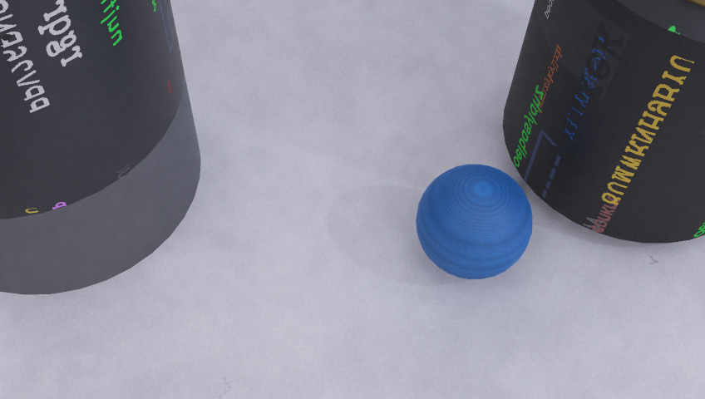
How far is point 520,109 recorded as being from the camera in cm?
24.5

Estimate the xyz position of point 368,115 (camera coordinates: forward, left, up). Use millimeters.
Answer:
(277, -6, 29)

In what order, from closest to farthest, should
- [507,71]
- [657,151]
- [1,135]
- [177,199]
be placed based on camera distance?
[1,135], [657,151], [177,199], [507,71]

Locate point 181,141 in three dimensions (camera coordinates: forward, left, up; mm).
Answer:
(232, 49, 17)

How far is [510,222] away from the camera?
21.9 centimetres

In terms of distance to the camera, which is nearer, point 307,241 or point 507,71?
point 307,241

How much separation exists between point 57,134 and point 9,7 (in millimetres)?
38

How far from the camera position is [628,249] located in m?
0.250

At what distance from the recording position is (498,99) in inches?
11.13

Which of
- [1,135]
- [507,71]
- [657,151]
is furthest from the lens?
[507,71]

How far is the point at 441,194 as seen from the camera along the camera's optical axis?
224mm

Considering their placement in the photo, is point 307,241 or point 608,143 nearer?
point 608,143

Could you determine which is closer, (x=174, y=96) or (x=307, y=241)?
(x=174, y=96)

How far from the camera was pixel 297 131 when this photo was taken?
272 mm

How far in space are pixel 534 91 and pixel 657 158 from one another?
1.55 inches

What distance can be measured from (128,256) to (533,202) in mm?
126

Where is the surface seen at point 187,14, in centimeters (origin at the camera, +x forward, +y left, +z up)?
(30.2, 6.1, 6.9)

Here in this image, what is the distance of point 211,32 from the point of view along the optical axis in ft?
0.974

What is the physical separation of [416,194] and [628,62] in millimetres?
85

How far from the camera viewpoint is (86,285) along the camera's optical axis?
9.29 inches

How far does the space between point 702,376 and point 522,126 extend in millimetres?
87

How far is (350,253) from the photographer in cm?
24.6
